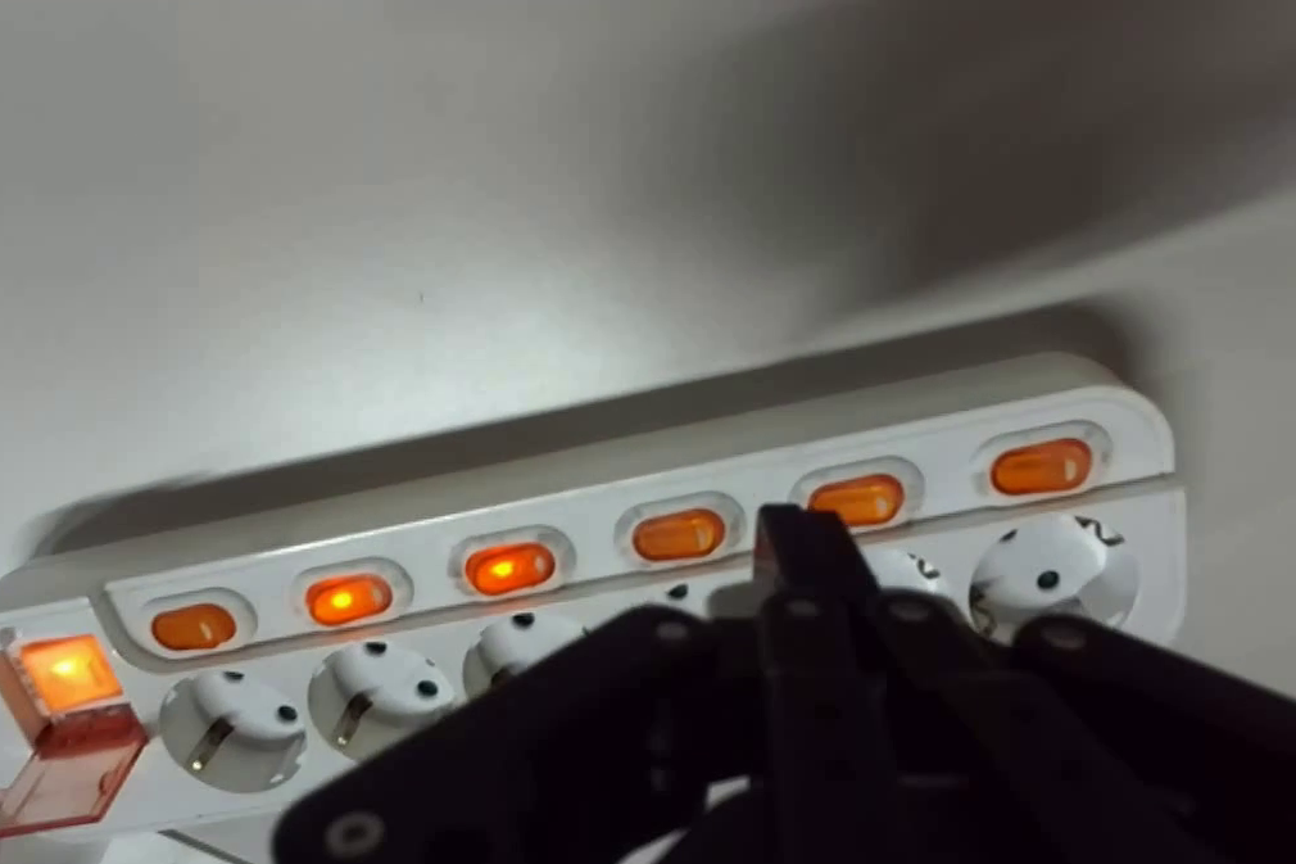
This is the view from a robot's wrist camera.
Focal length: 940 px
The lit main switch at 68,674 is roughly 0.022 metres across.
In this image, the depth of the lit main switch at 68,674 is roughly 0.248 metres.
